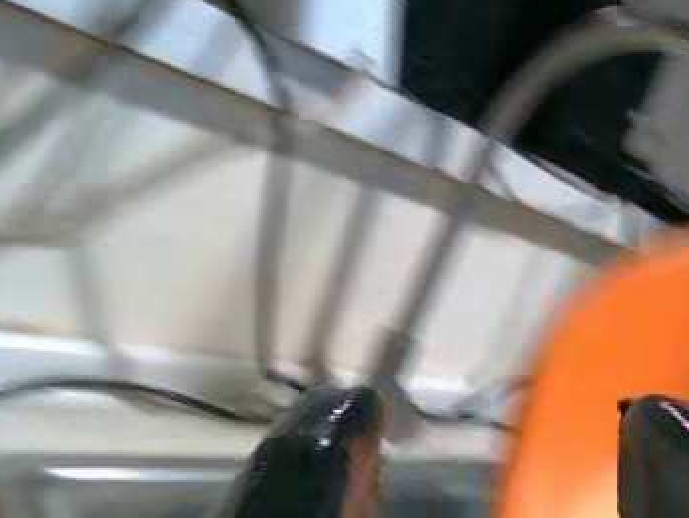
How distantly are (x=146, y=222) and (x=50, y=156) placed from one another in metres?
0.067

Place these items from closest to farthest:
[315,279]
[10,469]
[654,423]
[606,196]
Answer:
[654,423], [10,469], [315,279], [606,196]

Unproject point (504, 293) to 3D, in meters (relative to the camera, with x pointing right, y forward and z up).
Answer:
(0.142, 0.704, -0.032)

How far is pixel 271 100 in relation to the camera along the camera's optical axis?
468 mm

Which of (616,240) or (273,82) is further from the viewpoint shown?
(616,240)

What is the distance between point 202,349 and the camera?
1.782 ft

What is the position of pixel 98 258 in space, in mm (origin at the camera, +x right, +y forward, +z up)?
(-139, 477, -1)

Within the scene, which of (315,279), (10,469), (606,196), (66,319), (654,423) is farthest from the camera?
(606,196)

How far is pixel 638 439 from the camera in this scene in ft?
0.295

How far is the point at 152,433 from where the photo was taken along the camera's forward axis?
0.482m

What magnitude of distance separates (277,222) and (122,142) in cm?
11.5

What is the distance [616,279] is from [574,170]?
1.657 feet

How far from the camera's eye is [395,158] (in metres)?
0.561

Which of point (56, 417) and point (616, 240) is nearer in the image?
point (56, 417)

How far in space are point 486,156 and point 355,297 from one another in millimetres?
148

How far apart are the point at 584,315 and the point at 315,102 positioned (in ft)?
1.005

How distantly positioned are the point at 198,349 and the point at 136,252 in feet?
0.283

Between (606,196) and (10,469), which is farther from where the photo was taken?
(606,196)

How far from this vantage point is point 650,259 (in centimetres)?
21.9

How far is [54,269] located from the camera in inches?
18.33

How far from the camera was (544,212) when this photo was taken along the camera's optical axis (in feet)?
2.127

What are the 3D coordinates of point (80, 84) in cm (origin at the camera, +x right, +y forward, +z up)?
(-13.3, 43.5, 8.7)

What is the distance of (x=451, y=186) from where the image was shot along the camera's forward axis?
2.006 ft
